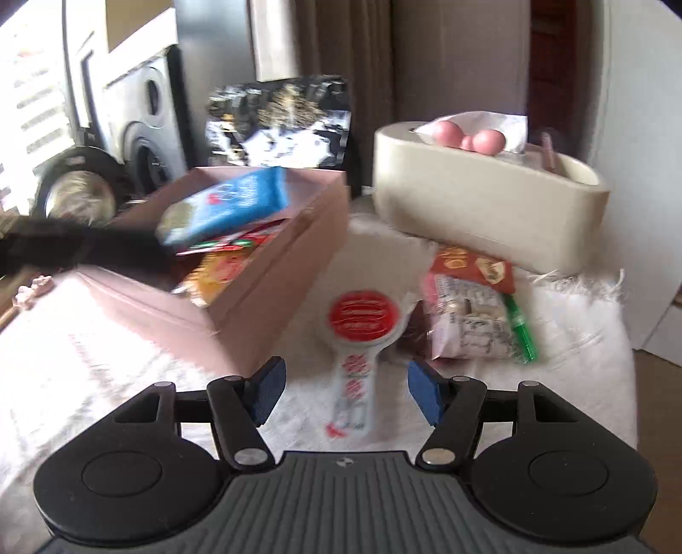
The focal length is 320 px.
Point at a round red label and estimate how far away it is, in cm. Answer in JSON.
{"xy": [362, 318], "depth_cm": 21.0}
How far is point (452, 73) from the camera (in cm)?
55.3
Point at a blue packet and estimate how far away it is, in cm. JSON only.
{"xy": [239, 204], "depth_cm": 24.9}
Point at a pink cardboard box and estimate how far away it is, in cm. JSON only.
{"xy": [264, 289], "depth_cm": 19.3}
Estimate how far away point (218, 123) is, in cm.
37.9
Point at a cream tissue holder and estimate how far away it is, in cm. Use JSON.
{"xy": [489, 213], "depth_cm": 25.0}
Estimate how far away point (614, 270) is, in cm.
24.0
